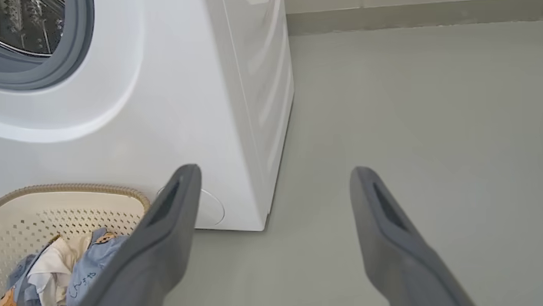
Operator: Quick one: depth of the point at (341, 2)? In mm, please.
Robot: 1112 millimetres
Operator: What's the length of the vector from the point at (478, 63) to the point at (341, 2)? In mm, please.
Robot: 425 millimetres
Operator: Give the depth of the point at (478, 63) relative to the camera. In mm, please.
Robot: 900 millimetres
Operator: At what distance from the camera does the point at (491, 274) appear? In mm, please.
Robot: 527 millimetres
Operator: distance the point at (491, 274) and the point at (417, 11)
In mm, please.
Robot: 784 millimetres
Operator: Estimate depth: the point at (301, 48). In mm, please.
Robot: 1091 millimetres
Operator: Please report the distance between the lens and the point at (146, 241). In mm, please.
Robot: 75 millimetres
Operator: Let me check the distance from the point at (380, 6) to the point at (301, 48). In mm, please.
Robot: 254 millimetres
